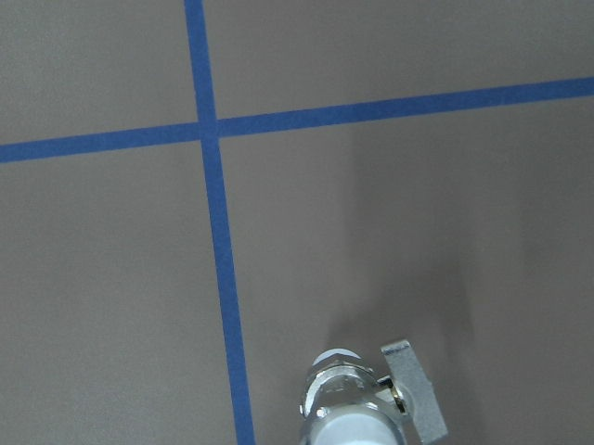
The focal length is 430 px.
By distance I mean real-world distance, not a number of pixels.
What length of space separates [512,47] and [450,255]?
0.389ft

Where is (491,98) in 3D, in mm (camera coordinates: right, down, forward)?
(107, -69, 236)

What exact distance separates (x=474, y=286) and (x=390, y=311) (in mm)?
49

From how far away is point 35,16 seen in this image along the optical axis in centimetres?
23.7

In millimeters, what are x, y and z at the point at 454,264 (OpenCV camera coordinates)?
(88, 23, 241)

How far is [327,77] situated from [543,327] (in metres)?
0.185

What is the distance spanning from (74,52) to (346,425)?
234mm

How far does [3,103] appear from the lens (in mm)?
240

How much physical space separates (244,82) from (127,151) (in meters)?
0.076

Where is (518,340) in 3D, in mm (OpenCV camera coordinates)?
(125, 66, 242)

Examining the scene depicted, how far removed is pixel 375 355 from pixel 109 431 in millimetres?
159

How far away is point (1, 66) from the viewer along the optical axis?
0.239 meters

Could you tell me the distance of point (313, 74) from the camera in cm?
23.7

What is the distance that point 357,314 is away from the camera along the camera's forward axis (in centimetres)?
24.3

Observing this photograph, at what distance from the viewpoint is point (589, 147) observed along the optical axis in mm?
236

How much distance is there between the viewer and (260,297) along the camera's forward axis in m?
0.243

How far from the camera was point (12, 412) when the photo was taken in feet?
0.816

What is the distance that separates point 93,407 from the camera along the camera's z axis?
24.8 centimetres
